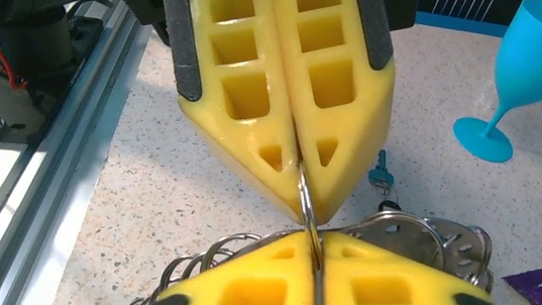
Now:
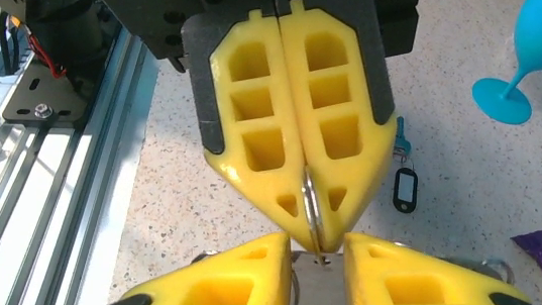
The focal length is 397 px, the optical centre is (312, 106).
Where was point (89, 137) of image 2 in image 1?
[43, 155]
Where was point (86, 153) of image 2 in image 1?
[37, 170]
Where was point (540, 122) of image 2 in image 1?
[522, 162]
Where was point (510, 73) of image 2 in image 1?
[489, 114]
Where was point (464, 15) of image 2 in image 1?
[442, 59]
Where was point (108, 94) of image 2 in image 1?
[71, 111]
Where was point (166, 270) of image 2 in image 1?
[116, 304]
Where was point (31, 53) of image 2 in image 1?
out of view
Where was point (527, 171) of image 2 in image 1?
[513, 209]
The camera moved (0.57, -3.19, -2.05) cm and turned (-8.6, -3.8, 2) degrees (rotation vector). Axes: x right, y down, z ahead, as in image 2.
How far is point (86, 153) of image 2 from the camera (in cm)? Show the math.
Same point in image 1: (37, 170)
Lens distortion: small
Without the rotation = (37, 170) rotated by (8.6, 3.8, -2) degrees = (79, 117)
Shift in y = 117 − 153 = -36 px
Pixels from centre = 117 − 106 = 11 px
Depth = (focal length × move down − pixels from centre × move ahead) ÷ shift = (397 × (-3.19) − 11 × (-2.05)) ÷ (-36) = (-1266.43 − (-22.55)) ÷ (-36) = -1243.88 ÷ (-36) = 34.6 cm
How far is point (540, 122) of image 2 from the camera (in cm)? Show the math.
Same point in image 1: (522, 162)
Lens distortion: small
Without the rotation = (522, 162) rotated by (8.6, 3.8, -2) degrees = (556, 95)
Shift in y = 95 − 122 = -27 px
Pixels from centre = 95 − 106 = -11 px
Depth = (focal length × move down − pixels from centre × move ahead) ÷ shift = (397 × (-3.19) − (-11) × (-2.05)) ÷ (-27) = (-1266.43 − 22.55) ÷ (-27) = -1288.98 ÷ (-27) = 47.7 cm
